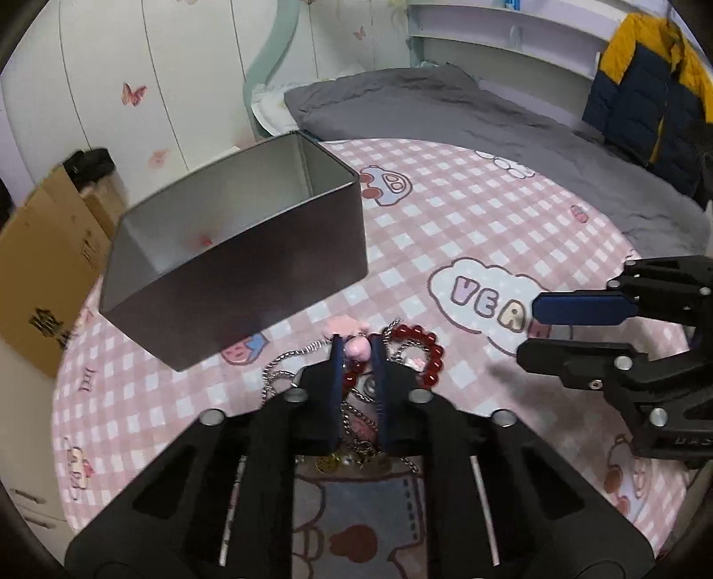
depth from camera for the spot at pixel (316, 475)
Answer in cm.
10
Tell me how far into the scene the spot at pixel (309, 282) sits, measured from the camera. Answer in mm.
145
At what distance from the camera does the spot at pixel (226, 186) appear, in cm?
17
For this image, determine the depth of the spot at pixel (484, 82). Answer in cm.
121
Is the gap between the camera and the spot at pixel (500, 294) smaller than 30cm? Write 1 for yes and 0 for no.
1
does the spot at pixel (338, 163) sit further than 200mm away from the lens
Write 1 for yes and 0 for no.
0
